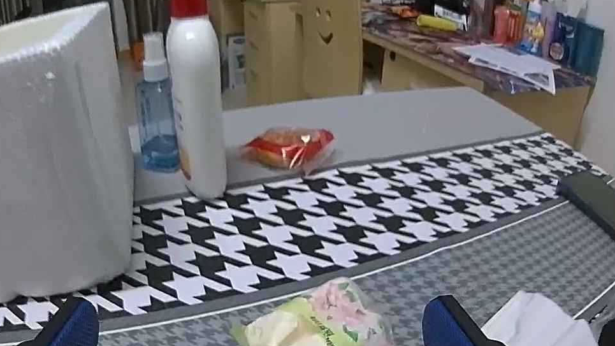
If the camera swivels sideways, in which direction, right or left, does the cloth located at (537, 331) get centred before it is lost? right
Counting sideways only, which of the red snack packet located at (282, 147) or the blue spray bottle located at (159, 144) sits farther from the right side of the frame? the blue spray bottle
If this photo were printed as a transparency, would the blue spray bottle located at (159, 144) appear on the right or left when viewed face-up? left
